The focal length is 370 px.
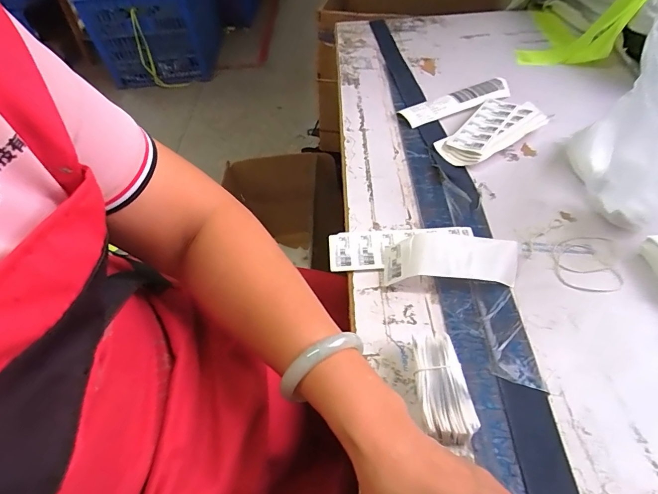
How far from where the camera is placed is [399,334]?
1.181 feet

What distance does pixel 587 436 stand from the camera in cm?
29.6

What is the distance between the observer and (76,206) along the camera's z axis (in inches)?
7.64

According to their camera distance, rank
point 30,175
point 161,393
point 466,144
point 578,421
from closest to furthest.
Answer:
point 30,175 → point 161,393 → point 578,421 → point 466,144

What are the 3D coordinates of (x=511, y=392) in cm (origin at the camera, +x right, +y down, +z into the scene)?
(15.6, 12.4, 31.8)

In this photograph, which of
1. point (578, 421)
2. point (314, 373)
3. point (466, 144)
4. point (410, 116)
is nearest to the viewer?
point (314, 373)

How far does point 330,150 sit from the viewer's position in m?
1.167

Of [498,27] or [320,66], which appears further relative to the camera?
[320,66]

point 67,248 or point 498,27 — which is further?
point 498,27

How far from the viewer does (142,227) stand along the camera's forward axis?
10.21 inches

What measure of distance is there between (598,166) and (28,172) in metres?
0.537

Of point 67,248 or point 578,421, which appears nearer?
point 67,248

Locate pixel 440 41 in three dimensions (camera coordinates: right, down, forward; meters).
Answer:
(0.233, -0.428, 0.779)

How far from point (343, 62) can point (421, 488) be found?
0.726 metres

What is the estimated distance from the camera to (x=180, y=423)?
10.46 inches

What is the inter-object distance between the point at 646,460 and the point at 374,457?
0.739ft

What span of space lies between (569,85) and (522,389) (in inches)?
26.21

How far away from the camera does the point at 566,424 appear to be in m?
0.303

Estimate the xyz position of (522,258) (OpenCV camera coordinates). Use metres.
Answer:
(0.213, 0.013, 0.409)

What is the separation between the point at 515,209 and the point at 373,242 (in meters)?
0.185

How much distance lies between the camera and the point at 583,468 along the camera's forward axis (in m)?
0.283

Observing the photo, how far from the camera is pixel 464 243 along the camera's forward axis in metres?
0.385

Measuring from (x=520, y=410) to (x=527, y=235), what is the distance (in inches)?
7.85
